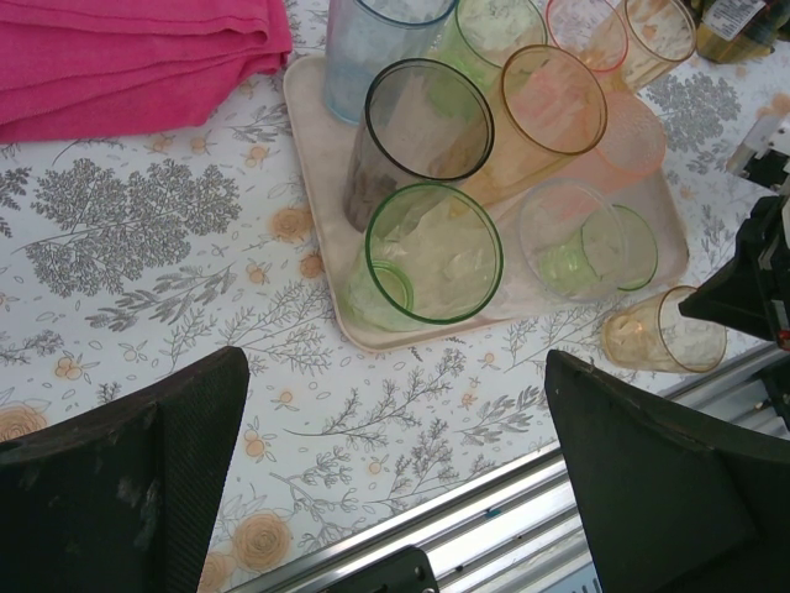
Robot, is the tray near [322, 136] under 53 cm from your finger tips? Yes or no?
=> Yes.
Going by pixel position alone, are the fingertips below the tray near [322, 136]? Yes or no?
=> Yes.
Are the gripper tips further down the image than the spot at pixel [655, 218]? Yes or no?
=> Yes.
